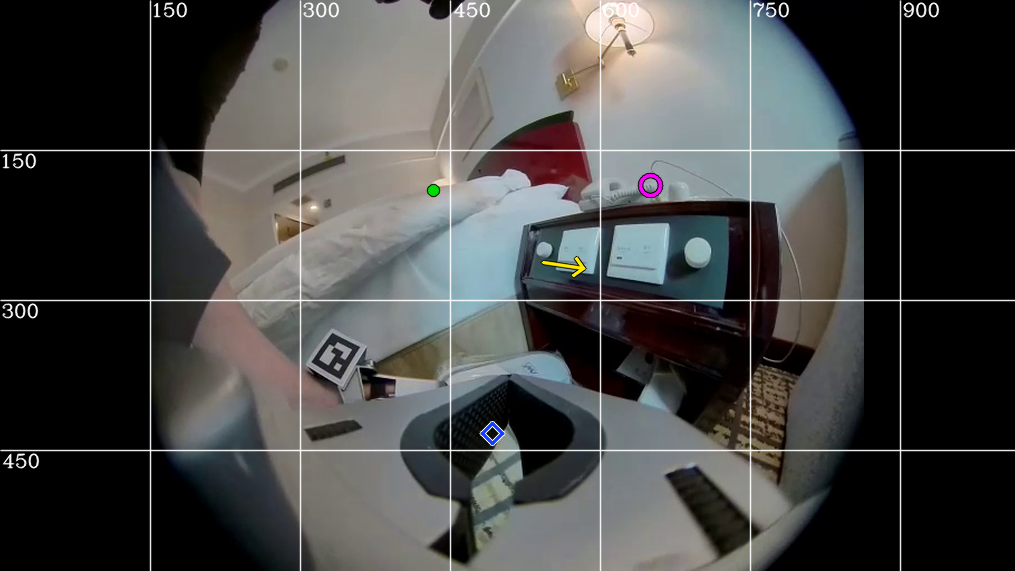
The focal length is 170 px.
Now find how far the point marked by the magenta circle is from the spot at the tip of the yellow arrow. 0.195 metres
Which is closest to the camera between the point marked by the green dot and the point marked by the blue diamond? the point marked by the blue diamond
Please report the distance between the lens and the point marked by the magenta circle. 0.212 metres
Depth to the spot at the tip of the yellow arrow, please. 0.291 metres
